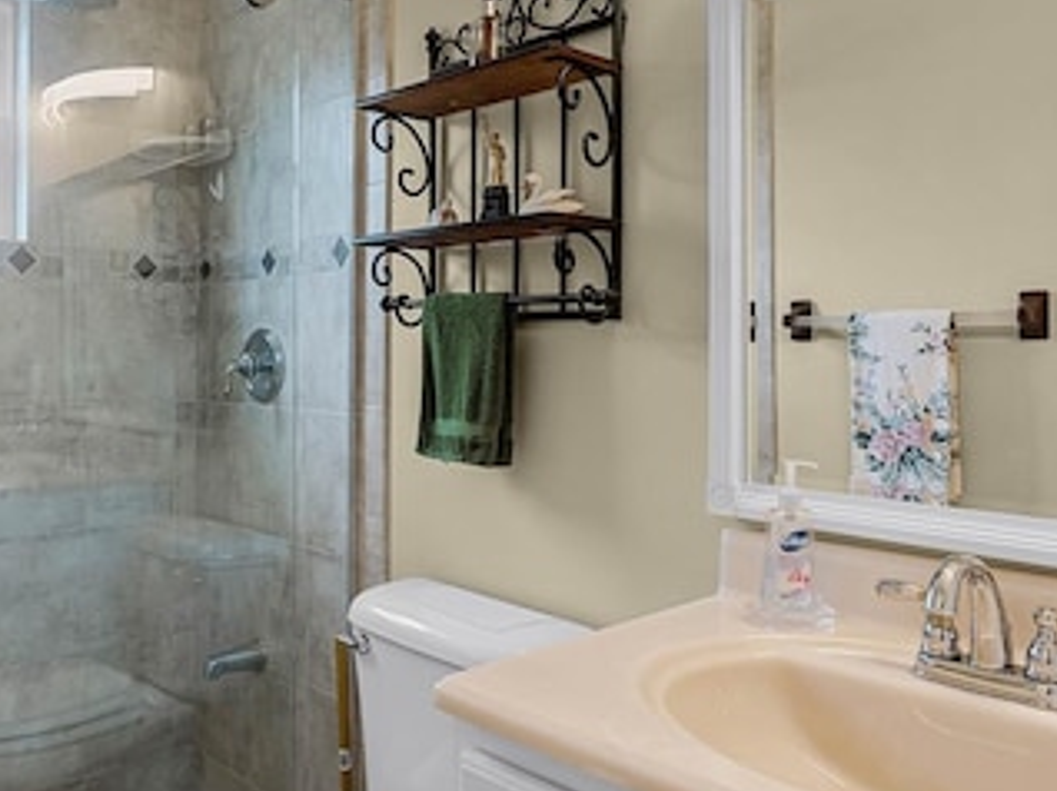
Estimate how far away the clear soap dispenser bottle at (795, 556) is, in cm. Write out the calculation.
Edge pixels: (804, 460), (793, 629)
Actual size ≈ 20.3 cm
Size in the image = √((804 - 793)² + (629 - 460)²) = 169 px
Focal length ≈ 940 px
Depth = focal length · actual size / size in the image = 940 · 20.3 / 169 = 112.9 cm
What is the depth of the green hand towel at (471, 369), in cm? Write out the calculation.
Edge pixels: (469, 293), (464, 465)
Actual size ≈ 28.7 cm
Size in the image = √((469 - 464)² + (465 - 293)²) = 172 px
Depth = focal length · actual size / size in the image = 940 · 28.7 / 172 = 156.8 cm
